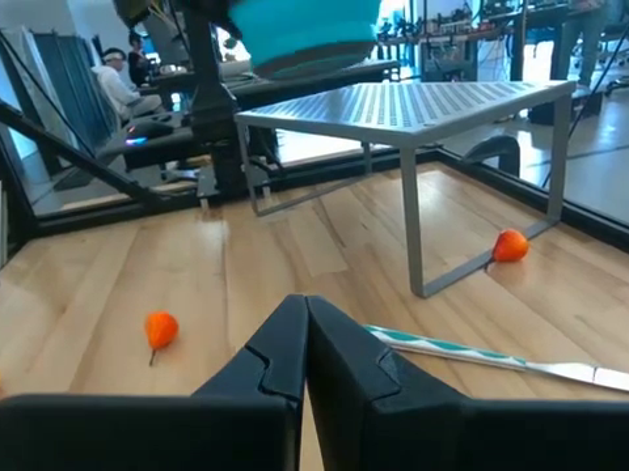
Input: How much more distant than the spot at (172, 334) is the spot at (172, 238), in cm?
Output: 22.9 cm
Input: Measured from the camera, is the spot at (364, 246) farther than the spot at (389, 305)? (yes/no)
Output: Yes
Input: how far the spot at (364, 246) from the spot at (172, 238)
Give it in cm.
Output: 28.3 cm
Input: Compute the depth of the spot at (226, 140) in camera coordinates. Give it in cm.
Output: 70.4 cm
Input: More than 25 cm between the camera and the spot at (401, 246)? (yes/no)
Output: Yes
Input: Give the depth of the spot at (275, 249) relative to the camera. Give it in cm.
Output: 53.5 cm
